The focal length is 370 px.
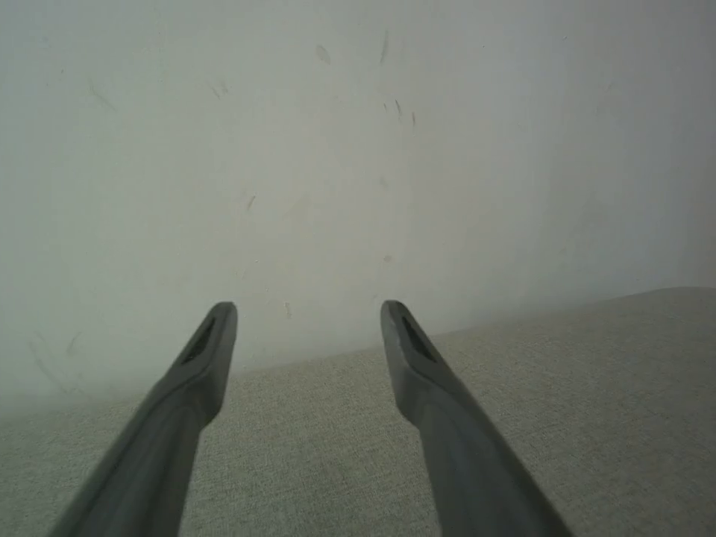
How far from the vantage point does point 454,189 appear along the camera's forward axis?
0.443 m

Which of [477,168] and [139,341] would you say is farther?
[477,168]

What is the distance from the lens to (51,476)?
202 mm

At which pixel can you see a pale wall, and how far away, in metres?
[294, 149], 0.354 metres

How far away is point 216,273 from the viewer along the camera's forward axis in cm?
36.7

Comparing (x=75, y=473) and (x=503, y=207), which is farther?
(x=503, y=207)

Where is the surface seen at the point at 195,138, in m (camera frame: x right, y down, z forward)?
(-0.148, -0.118, 0.314)

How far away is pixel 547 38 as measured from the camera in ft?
1.383

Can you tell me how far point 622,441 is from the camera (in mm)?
220

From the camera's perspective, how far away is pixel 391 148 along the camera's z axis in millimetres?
393

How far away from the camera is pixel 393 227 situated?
43.0 centimetres

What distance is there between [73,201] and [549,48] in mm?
527

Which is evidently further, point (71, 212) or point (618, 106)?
point (618, 106)

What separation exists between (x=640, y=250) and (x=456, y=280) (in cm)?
35.2

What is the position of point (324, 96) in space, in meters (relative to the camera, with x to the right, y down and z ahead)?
(-0.033, -0.166, 0.347)

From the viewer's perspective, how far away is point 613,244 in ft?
1.935

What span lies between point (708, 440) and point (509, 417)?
10.8cm

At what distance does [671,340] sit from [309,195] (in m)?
0.345
